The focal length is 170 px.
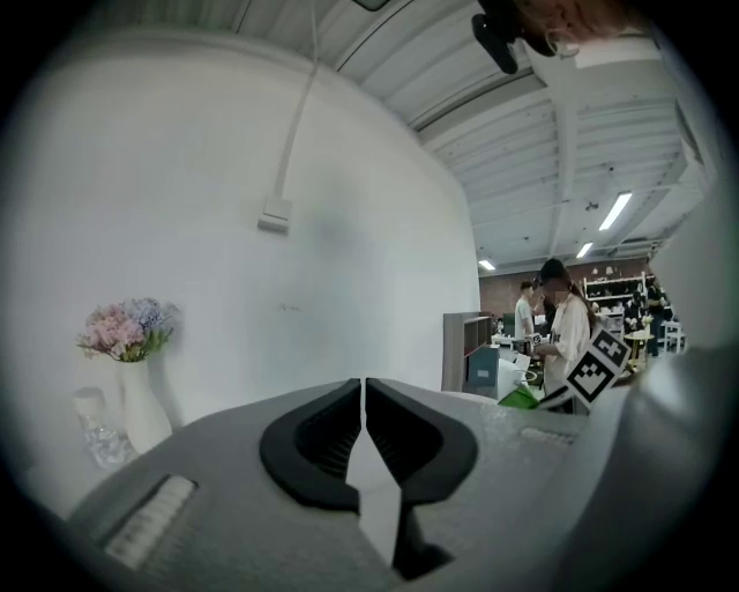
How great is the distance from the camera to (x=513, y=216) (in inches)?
84.96

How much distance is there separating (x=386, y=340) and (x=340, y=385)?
0.643m

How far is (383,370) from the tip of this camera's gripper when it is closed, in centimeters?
64.7

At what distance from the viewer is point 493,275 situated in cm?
471.2

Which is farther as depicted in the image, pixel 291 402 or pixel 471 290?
pixel 471 290

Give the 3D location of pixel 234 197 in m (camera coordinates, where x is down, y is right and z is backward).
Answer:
(-0.272, -0.363, -0.388)

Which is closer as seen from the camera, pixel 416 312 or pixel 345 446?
pixel 345 446

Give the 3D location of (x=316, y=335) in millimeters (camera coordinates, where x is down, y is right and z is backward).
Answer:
(130, -146, -524)

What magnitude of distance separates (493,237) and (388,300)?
11.819 ft

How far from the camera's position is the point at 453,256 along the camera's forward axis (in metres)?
1.267

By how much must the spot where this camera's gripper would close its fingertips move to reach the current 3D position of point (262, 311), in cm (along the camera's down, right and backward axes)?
(-0.6, -28.0, -32.0)

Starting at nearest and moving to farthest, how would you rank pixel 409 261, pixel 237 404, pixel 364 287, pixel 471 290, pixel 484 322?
pixel 237 404 < pixel 364 287 < pixel 409 261 < pixel 484 322 < pixel 471 290

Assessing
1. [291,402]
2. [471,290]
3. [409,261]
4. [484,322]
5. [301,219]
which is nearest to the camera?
[291,402]

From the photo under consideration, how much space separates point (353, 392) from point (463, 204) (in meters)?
2.225

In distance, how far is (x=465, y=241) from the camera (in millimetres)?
1535

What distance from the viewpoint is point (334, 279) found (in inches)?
22.86

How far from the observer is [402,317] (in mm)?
794

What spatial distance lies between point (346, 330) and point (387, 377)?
302mm

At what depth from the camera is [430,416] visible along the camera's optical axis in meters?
0.063

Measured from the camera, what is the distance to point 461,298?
1308mm

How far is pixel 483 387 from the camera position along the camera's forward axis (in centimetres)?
113.2

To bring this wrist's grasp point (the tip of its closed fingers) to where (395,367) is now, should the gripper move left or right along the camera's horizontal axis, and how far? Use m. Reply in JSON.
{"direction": "right", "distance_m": 0.132}

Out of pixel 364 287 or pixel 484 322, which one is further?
pixel 484 322

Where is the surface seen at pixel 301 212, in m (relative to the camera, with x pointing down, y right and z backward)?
(-0.265, -0.201, -0.518)

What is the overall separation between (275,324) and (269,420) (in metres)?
0.441

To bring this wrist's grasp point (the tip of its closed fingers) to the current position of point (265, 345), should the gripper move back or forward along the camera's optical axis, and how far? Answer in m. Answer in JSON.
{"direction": "forward", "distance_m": 0.314}

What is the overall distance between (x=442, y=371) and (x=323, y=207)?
3.721 feet
